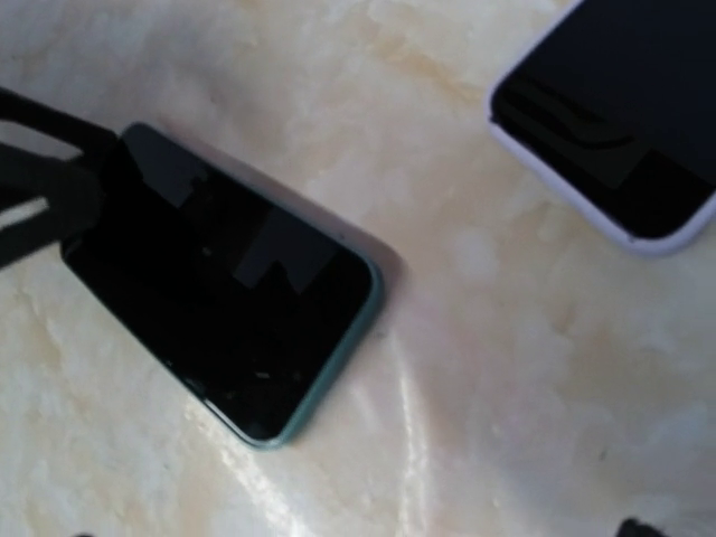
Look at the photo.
> Tell me the distance from the viewpoint to the point at (379, 388).
173 millimeters
> How far from the camera would you say the point at (43, 298) is?
246 millimeters
> Which is farther from the spot the photo was taken from, the point at (528, 284) or the point at (166, 72)?
the point at (166, 72)
> the depth at the point at (157, 335)?
200 millimeters
> Quick one: depth of the point at (241, 138)?
218 millimeters
